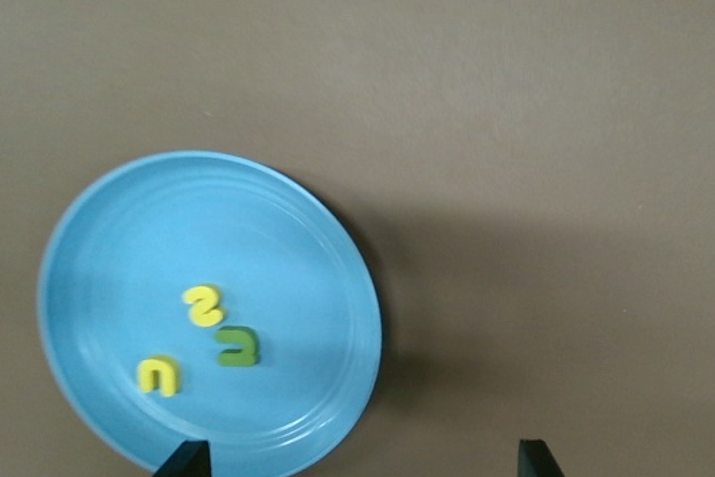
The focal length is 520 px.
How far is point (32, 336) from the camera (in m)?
0.33
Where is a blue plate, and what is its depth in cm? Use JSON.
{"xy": [114, 264], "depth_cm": 30.4}
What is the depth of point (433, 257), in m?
0.29
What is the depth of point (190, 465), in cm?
13.4
